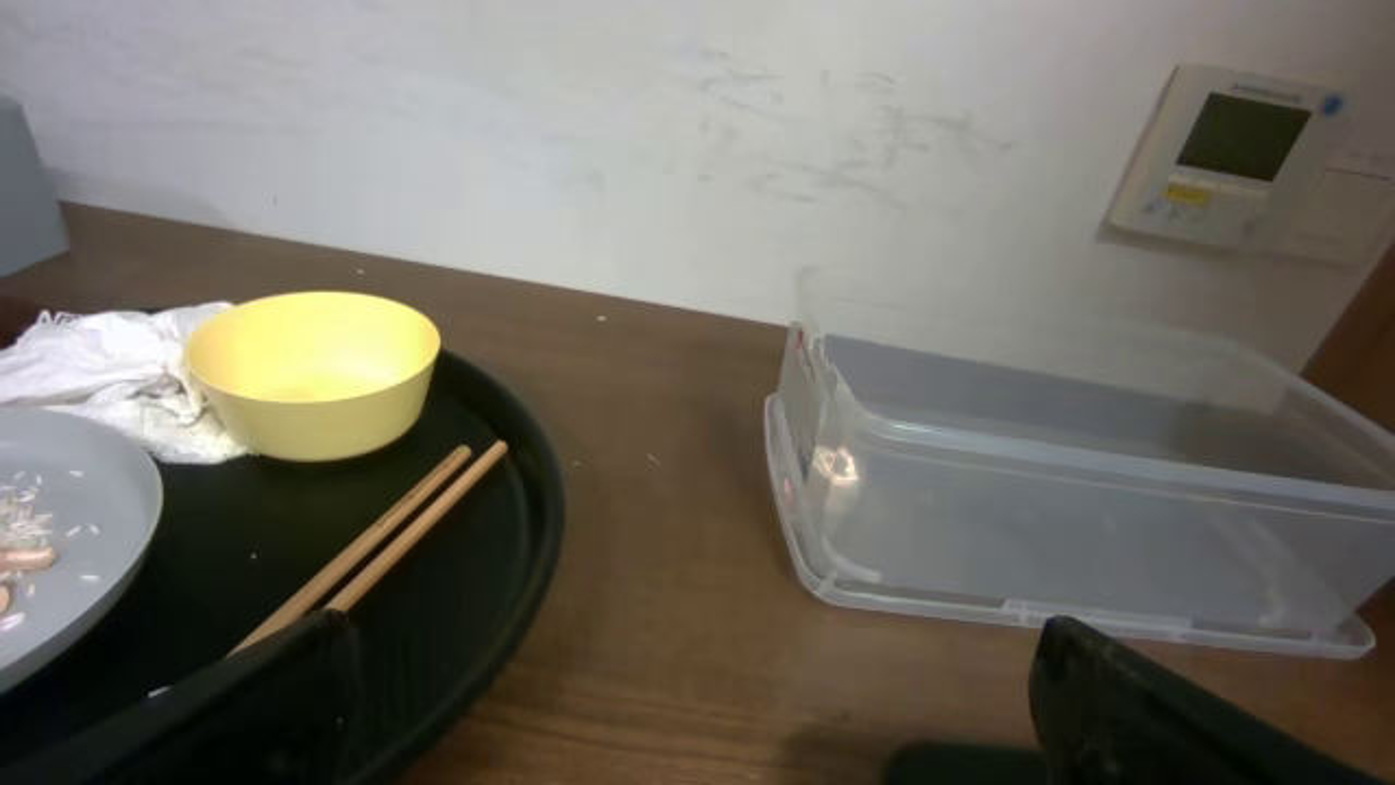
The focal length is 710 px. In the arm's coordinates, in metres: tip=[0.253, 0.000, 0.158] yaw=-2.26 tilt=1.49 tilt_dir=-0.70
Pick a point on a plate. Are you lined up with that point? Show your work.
Plate: at (79, 476)
Spot straight below the gripper: below the image
Offset right in the image ≈ -0.255 m
Offset up in the image ≈ 0.187 m
Image right, in the arm's axes = (cos(yaw), sin(yaw)) = (cos(-2.26), sin(-2.26)) = (-0.636, -0.772)
Image up, in the arm's axes = (-sin(yaw), cos(yaw)) = (0.772, -0.636)
Move = offset right × image right + offset up × image up = -0.255 × (-0.636, -0.772) + 0.187 × (0.772, -0.636) = (0.307, 0.078) m
New position = tip + move = (0.253, 0.000) + (0.307, 0.078) = (0.560, 0.078) m
Distance to move = √(0.307² + 0.078²) = 0.317 m
Lined up (within 0.02 m)? 0.317 ≥ 0.02, so no
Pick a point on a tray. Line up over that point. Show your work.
Tray: at (264, 515)
Spot straight below the gripper: below the image
Offset right in the image ≈ -0.173 m
Offset up in the image ≈ 0.186 m
Image right, in the arm's axes = (cos(yaw), sin(yaw)) = (cos(-2.26), sin(-2.26)) = (-0.636, -0.772)
Image up, in the arm's axes = (-sin(yaw), cos(yaw)) = (0.772, -0.636)
Move = offset right × image right + offset up × image up = -0.173 × (-0.636, -0.772) + 0.186 × (0.772, -0.636) = (0.254, 0.015) m
New position = tip + move = (0.253, 0.000) + (0.254, 0.015) = (0.507, 0.015) m
Distance to move = √(0.254² + 0.015²) = 0.254 m
Lined up before the move (within 0.02 m)? 0.254 ≥ 0.02, so no
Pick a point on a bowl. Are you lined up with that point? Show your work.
Bowl: at (312, 360)
Spot straight below the gripper: below the image
Offset right in the image ≈ -0.202 m
Offset up in the image ≈ 0.297 m
Image right, in the arm's axes = (cos(yaw), sin(yaw)) = (cos(-2.26), sin(-2.26)) = (-0.636, -0.772)
Image up, in the arm's axes = (-sin(yaw), cos(yaw)) = (0.772, -0.636)
Move = offset right × image right + offset up × image up = -0.202 × (-0.636, -0.772) + 0.297 × (0.772, -0.636) = (0.358, -0.033) m
New position = tip + move = (0.253, 0.000) + (0.358, -0.033) = (0.611, -0.033) m
Distance to move = √(0.358² + (-0.033)²) = 0.360 m
Lined up (within 0.02 m)? 0.360 ≥ 0.02, so no
